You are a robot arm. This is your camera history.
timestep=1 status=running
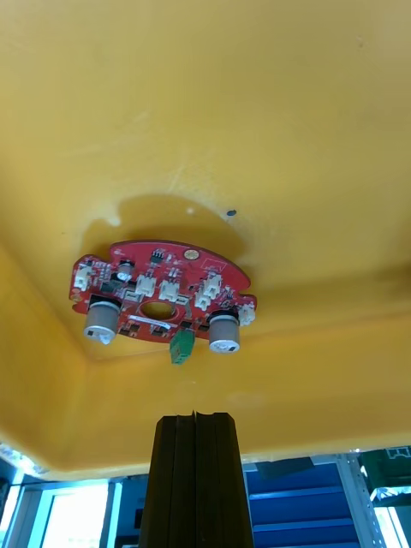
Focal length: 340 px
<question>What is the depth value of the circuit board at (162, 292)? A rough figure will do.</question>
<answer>6 inches</answer>
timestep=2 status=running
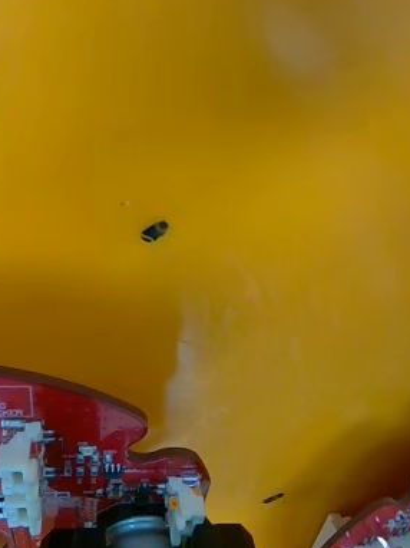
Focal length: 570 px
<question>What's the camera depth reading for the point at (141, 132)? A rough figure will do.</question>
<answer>3 inches</answer>
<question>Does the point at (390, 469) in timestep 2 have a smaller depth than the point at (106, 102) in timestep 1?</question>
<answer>Nope</answer>
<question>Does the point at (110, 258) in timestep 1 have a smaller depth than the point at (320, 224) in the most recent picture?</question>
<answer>Nope</answer>
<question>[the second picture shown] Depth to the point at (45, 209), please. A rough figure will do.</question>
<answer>4 inches</answer>
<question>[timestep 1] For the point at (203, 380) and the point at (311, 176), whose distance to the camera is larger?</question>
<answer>The point at (203, 380)</answer>
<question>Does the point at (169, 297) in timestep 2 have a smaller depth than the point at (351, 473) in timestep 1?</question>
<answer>Yep</answer>
